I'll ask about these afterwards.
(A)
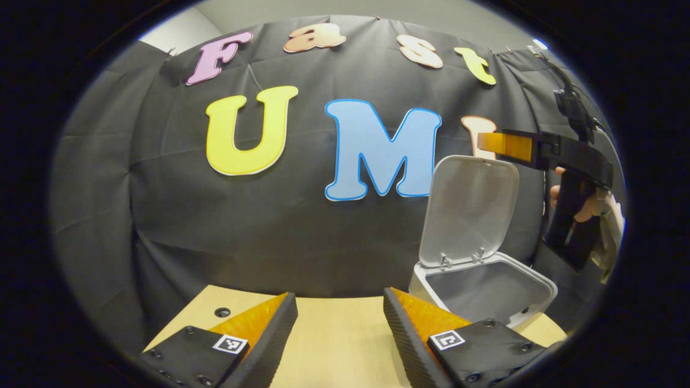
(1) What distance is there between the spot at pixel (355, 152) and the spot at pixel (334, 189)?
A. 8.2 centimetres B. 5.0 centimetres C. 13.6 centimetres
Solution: C.
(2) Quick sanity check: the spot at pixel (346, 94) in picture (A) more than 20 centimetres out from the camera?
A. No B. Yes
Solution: B.
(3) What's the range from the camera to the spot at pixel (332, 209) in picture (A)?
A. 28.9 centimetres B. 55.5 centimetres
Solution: B.
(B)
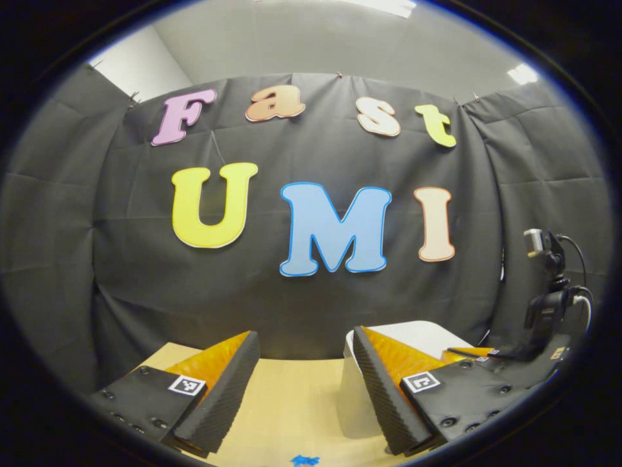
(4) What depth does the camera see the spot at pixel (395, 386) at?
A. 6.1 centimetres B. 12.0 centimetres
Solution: A.
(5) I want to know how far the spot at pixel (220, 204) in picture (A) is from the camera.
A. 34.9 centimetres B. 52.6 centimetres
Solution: B.
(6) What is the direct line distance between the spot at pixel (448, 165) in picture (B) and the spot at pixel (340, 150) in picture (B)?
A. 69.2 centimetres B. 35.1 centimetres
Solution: B.
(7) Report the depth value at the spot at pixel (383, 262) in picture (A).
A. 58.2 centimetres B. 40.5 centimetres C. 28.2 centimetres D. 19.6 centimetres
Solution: A.
